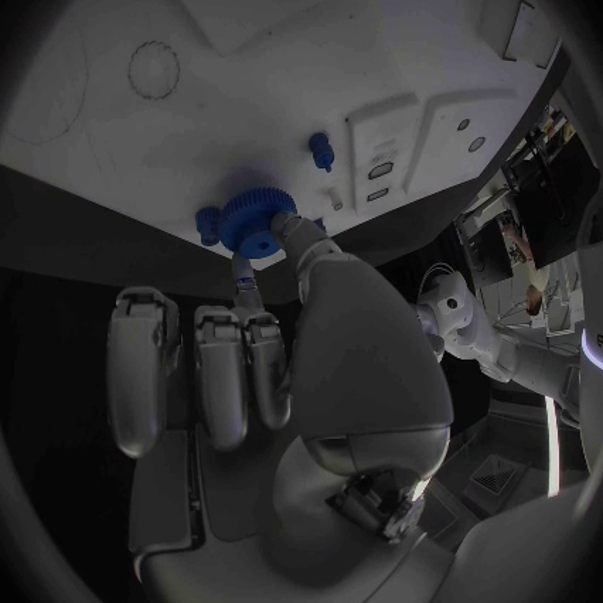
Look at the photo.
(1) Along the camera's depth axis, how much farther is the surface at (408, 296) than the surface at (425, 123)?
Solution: 104.4 centimetres.
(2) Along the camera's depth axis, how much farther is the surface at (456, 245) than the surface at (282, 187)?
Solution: 93.7 centimetres.
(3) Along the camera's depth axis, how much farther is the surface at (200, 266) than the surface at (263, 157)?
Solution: 11.4 centimetres.
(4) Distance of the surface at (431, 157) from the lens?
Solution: 13.9 centimetres.
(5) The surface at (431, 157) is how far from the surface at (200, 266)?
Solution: 28.2 centimetres.
